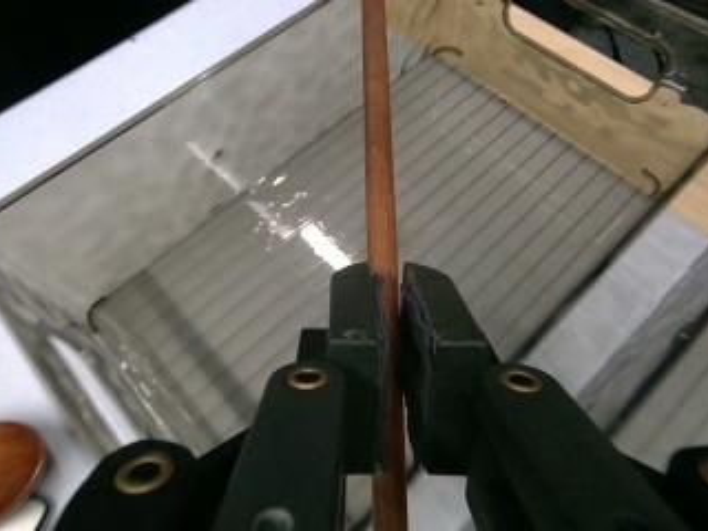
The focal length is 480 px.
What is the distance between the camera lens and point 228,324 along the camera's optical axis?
21.8 cm

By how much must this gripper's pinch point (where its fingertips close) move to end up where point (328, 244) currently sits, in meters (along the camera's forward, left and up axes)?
(0.121, 0.018, 0.017)

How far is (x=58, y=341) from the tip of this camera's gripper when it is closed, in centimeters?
11.8

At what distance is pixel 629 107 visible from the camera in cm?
23.5

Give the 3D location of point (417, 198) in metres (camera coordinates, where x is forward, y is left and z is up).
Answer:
(0.245, -0.032, 0.034)

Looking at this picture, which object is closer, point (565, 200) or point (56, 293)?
point (56, 293)

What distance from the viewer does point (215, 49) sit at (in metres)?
0.297

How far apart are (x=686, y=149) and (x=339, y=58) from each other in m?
0.168

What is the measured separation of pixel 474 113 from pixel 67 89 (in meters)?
0.244

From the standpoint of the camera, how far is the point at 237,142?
222 millimetres

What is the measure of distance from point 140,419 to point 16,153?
185 mm

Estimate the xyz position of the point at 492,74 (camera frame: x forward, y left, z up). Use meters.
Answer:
(0.278, -0.079, 0.110)

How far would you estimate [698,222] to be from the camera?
234mm

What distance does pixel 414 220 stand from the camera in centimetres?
23.9

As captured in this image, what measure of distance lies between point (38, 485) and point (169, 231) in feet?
0.390

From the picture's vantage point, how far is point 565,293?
8.71 inches

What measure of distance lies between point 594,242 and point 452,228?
0.219 ft

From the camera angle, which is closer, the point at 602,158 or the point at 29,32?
the point at 602,158

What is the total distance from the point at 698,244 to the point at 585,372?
0.293ft

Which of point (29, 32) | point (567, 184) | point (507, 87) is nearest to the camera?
point (567, 184)

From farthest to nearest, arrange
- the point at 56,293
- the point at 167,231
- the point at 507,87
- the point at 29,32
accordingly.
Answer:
the point at 29,32
the point at 507,87
the point at 167,231
the point at 56,293

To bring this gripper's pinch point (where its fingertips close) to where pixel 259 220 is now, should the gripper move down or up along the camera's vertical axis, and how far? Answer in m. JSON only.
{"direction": "up", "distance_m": 0.029}

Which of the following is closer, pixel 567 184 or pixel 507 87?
pixel 567 184

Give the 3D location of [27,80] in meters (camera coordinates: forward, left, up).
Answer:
(0.319, 0.223, 0.126)

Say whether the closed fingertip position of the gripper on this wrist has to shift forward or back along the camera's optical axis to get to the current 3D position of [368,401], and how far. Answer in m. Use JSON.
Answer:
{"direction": "back", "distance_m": 0.041}

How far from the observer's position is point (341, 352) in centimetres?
7.1

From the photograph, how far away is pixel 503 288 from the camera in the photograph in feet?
0.730
